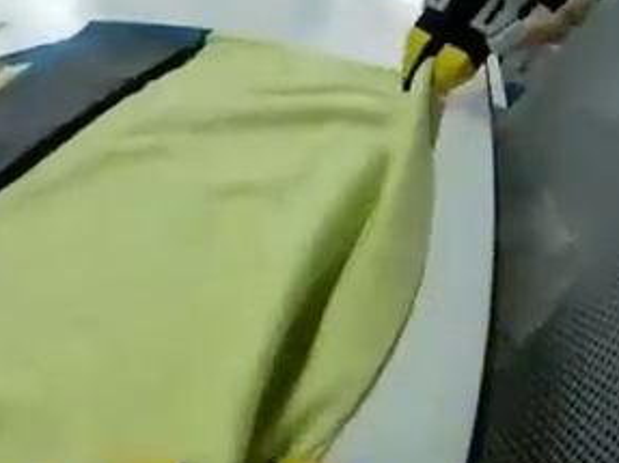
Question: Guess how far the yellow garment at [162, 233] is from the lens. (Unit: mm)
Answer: Approximately 186 millimeters

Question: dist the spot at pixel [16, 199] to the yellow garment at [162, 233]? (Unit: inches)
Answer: Approximately 3.3 inches

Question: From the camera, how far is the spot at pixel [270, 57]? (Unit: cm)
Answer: Approximately 34.7 centimeters

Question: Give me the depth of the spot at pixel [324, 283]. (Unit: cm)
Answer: Approximately 17.1 centimeters

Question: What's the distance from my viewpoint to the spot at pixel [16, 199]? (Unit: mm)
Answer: Approximately 192 millimeters

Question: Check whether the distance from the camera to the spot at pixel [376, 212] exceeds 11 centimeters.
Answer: Yes

